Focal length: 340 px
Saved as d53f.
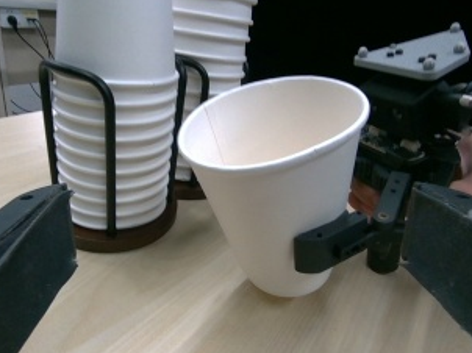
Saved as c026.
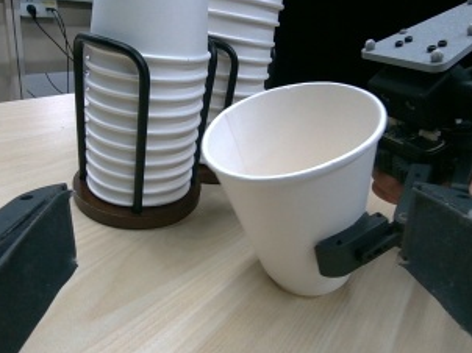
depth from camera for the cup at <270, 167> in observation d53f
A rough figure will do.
6 inches.
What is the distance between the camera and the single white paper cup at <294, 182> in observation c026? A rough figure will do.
6 inches.
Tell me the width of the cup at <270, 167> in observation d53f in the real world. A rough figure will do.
3 inches.
